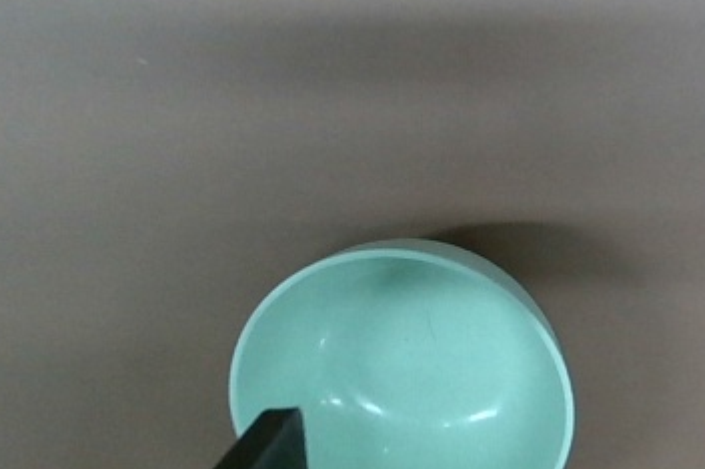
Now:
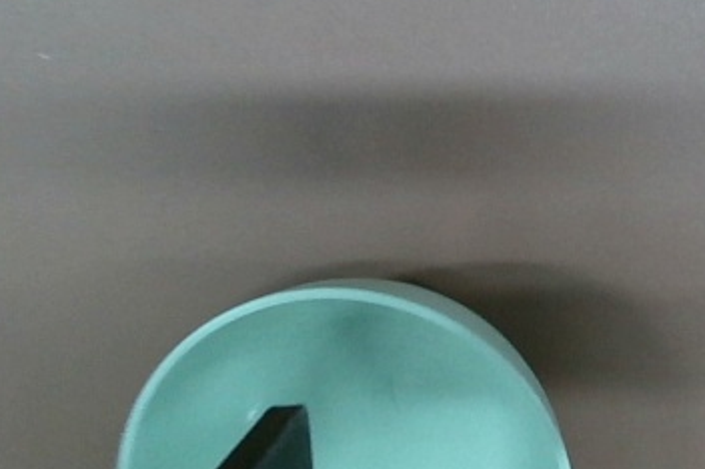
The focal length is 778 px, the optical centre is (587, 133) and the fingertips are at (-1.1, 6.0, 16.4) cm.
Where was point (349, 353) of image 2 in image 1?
[395, 293]
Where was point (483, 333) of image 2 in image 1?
[499, 280]
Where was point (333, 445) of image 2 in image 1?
[385, 365]
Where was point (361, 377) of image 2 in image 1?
[405, 311]
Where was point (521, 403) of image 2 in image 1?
[532, 333]
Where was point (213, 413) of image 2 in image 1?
[293, 344]
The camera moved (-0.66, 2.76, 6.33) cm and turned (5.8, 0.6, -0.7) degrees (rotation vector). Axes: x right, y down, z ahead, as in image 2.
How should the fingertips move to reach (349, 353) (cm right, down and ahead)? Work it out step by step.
Match in image 1: (395, 293)
Lens distortion: small
With the camera's turn undone = (395, 293) rotated by (-5.8, -0.6, 0.7) degrees = (379, 375)
Parallax in x = 379 − 349 = 30 px
Pixels from centre = 379 − 587 = -208 px
Depth = (focal length × move right − pixels from centre × move ahead) / parallax = (778 × (-0.66) − (-208) × 6.33) / 30 = (-513.48 − (-1316.64)) / 30 = 803.16 / 30 = 26.8 cm
Right of the camera = (x − centre x) × depth / focal length = (349 − 587) × 26.8 / 778 = -8.2 cm
Down from the camera = (y − centre y) × depth / focal length = (353 − 133) × 26.8 / 778 = 7.6 cm
Offset = (right, down, depth) − fingertips = (-8.2, 7.6, 26.8) − (-1.1, 6.0, 16.4) = (-7.1, 1.6, 10.4) cm
Would the fingertips close on that exact spot? no
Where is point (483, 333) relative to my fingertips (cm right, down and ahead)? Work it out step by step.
Match in image 1: (499, 280)
Lens distortion: small
With the camera's turn undone = (499, 280) rotated by (-5.8, -0.6, 0.7) degrees = (486, 363)
Parallax in y = 363 − 333 = 30 px
Pixels from centre = 363 − 133 = 230 px
Depth = (focal length × move down − pixels from centre × move ahead) / parallax = (778 × 2.76 − 230 × 6.33) / 30 = (2147.28 − 1455.9) / 30 = 691.38 / 30 = 23.0 cm
Right of the camera = (x − centre x) × depth / focal length = (483 − 587) × 23.0 / 778 = -3.1 cm
Down from the camera = (y − centre y) × depth / focal length = (333 − 133) × 23.0 / 778 = 5.9 cm
Offset = (right, down, depth) − fingertips = (-3.1, 5.9, 23.0) − (-1.1, 6.0, 16.4) = (-2.0, -0.1, 6.6) cm
Would the fingertips close on that exact spot? no
